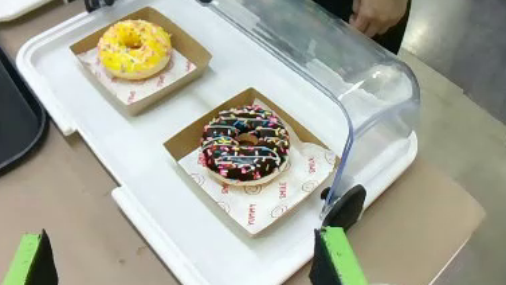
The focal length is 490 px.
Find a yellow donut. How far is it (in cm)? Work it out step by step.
Location: (134, 50)
Edges: (98, 50), (171, 50)
Apparent size = 171 - 98 = 73 px
Actual size ≈ 9.2 cm
Depth = focal length · actual size / apparent size = 490 · 9.2 / 73 = 61.8 cm
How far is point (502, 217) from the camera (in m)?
1.350
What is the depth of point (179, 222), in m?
0.477
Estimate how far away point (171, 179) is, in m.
0.512
